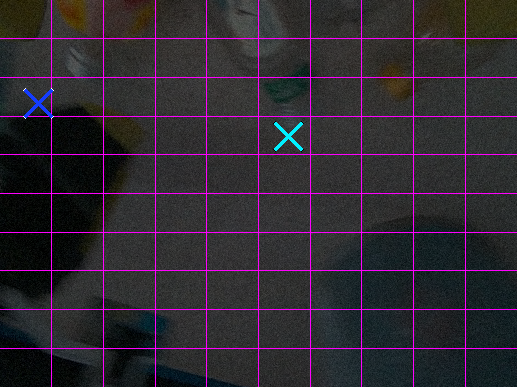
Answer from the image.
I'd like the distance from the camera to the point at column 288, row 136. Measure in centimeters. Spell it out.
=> forty centimetres
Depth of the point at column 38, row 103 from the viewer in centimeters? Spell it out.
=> thirty-seven centimetres
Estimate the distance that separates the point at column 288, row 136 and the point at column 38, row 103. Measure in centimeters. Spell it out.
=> twenty-three centimetres
